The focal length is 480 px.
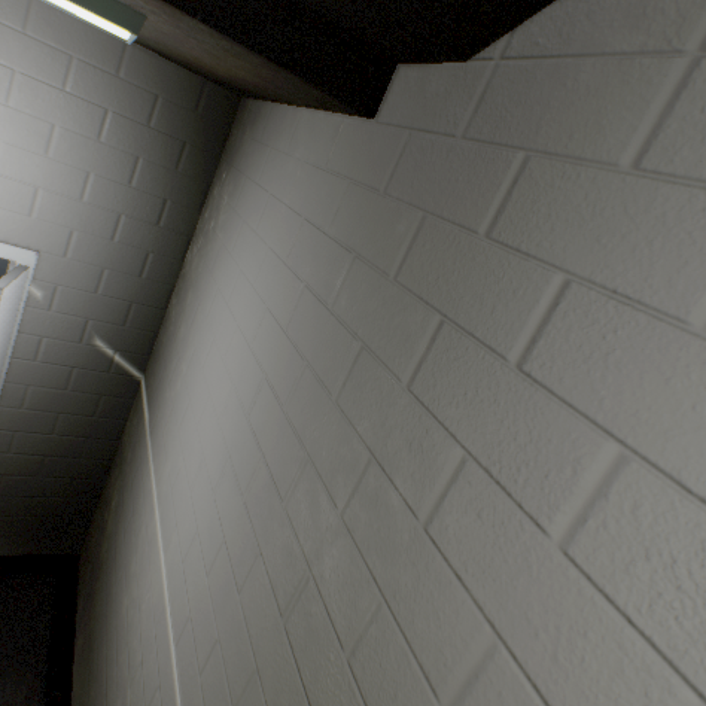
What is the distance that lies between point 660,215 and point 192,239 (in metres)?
2.59

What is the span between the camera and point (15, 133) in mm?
2187

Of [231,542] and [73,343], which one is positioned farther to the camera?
[73,343]

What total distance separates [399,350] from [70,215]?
2.28 meters

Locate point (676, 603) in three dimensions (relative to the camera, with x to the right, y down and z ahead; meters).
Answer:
(0.36, 0.27, 0.56)

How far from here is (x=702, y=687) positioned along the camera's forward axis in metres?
0.53

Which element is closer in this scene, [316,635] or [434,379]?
[434,379]

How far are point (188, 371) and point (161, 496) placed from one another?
57 cm

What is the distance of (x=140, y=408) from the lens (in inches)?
116

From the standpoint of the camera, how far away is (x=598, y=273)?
69 centimetres

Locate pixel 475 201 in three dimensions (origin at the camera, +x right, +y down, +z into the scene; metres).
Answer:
(0.24, -0.30, 0.92)

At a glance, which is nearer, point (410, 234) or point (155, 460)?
point (410, 234)

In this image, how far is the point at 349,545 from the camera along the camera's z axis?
3.42ft

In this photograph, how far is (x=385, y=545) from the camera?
0.95 m

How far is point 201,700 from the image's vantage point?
1.47 m

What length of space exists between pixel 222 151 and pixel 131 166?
0.50 metres

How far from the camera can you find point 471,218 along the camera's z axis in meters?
0.92

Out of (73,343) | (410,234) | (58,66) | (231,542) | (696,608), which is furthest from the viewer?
(73,343)

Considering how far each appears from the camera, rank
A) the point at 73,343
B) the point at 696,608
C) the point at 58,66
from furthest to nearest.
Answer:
the point at 73,343, the point at 58,66, the point at 696,608

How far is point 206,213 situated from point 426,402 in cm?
216

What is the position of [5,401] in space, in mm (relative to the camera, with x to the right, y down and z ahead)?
(-2060, 278, 2796)

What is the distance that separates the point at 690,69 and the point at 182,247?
2.63 metres

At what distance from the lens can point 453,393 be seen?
878mm
